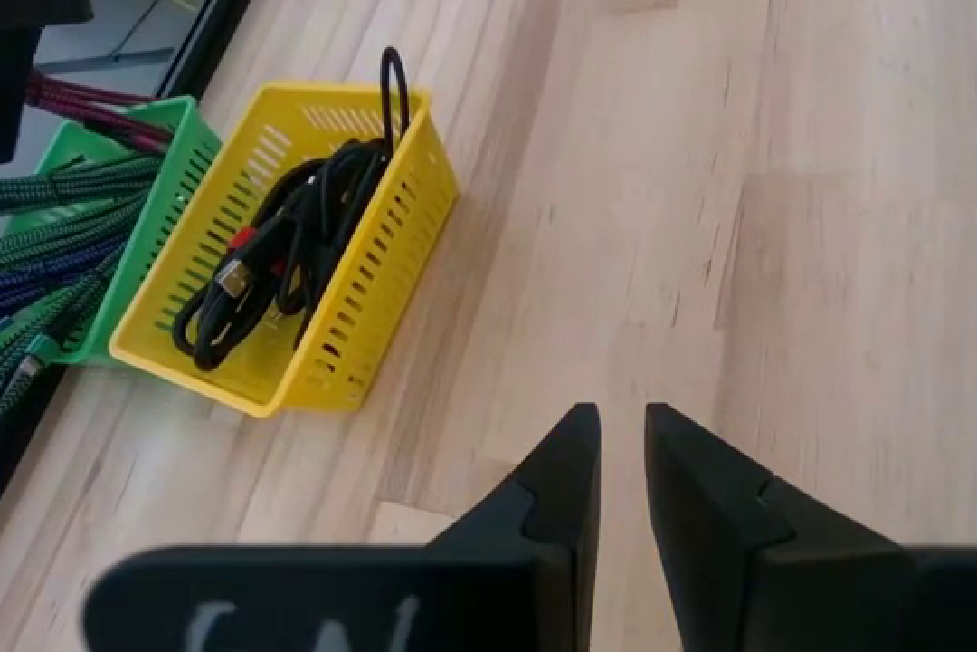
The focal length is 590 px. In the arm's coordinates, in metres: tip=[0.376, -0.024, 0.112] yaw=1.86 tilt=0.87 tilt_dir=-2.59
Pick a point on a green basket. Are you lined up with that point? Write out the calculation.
Green basket: at (174, 115)
Where the gripper would land if lowered vertically: (699, 529)
Gap right in the picture ≈ -0.255 m
Gap up in the picture ≈ 0.221 m
Picture right, in the arm's axes = (cos(yaw), sin(yaw)) = (cos(1.86), sin(1.86)) = (-0.285, 0.958)
Picture up, in the arm's axes = (-sin(yaw), cos(yaw)) = (-0.958, -0.285)
Move = gap right · picture right + gap up · picture up = -0.255 · (-0.285, 0.958) + 0.221 · (-0.958, -0.285) = (-0.139, -0.307) m
New position = tip + move = (0.376, -0.024) + (-0.139, -0.307) = (0.237, -0.331) m
Length of the move = √((-0.139)² + (-0.307)²) = 0.337 m
Lined up (within 0.02 m)? 0.337 ≥ 0.02, so no
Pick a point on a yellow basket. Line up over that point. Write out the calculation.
Yellow basket: at (306, 116)
Where the gripper would land if lowered vertically: (699, 529)
Gap right in the picture ≈ -0.171 m
Gap up in the picture ≈ 0.203 m
Picture right, in the arm's axes = (cos(yaw), sin(yaw)) = (cos(1.86), sin(1.86)) = (-0.285, 0.958)
Picture up, in the arm's axes = (-sin(yaw), cos(yaw)) = (-0.958, -0.285)
Move = gap right · picture right + gap up · picture up = -0.171 · (-0.285, 0.958) + 0.203 · (-0.958, -0.285) = (-0.146, -0.222) m
New position = tip + move = (0.376, -0.024) + (-0.146, -0.222) = (0.230, -0.246) m
Length of the move = √((-0.146)² + (-0.222)²) = 0.266 m
Lined up to begin with (within 0.02 m)? 0.266 ≥ 0.02, so no
